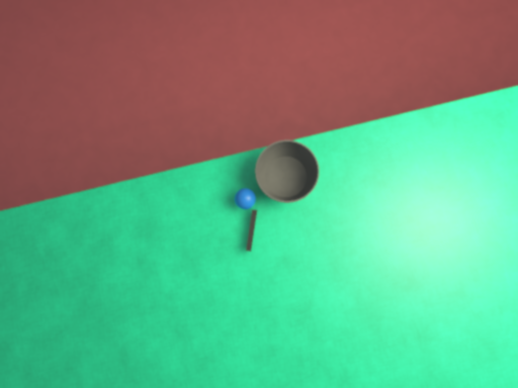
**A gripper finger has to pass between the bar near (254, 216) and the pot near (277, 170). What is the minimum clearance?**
~3.5 cm.

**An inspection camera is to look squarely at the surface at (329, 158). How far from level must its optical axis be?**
~90 deg.

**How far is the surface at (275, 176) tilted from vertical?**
~90 deg.

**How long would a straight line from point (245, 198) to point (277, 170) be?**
~9.4 cm.

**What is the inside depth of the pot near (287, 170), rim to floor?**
~5.3 cm.

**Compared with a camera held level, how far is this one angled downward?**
~81 deg.

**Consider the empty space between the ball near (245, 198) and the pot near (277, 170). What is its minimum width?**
~1.8 cm.

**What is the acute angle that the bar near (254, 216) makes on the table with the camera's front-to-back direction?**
~12 deg.

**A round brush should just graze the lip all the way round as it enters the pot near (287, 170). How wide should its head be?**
~11.1 cm.

